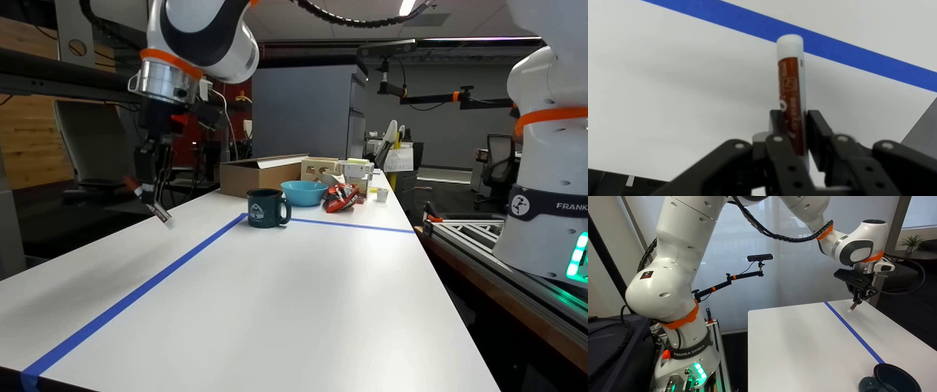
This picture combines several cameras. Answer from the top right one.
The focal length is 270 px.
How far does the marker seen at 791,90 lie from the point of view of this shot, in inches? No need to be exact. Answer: Roughly 6 inches
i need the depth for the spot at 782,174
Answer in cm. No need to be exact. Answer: Roughly 9 centimeters
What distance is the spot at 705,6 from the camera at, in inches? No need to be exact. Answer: Roughly 11 inches
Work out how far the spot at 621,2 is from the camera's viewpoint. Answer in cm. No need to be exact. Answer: Roughly 25 centimeters
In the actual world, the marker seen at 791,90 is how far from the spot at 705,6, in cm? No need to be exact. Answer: Roughly 16 centimeters
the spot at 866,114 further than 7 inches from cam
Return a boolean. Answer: True
